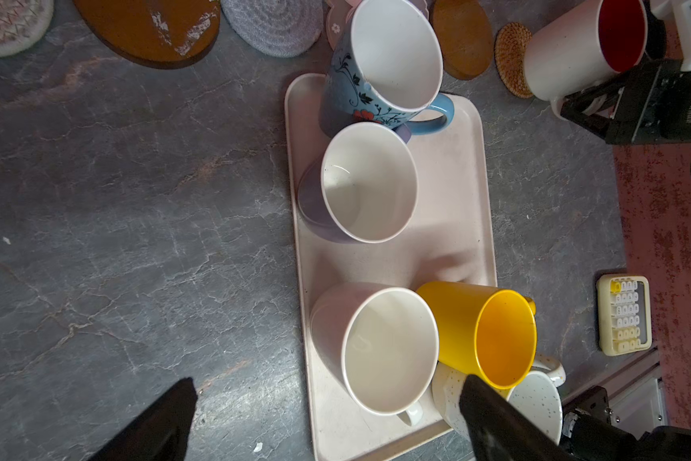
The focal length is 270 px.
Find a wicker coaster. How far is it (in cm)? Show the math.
Pixel: (513, 37)
Edge pixels: (512, 22), (513, 94)
Size in pixels = √((513 - 512)² + (94 - 22)²) = 72 px
Actual size ≈ 10.4 cm
Depth = focal length · actual size / size in pixels = 270 · 10.4 / 72 = 39.0 cm
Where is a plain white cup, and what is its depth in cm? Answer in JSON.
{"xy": [399, 352], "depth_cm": 23.0}
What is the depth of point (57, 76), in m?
0.207
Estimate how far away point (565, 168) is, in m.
0.454
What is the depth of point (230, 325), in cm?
24.6
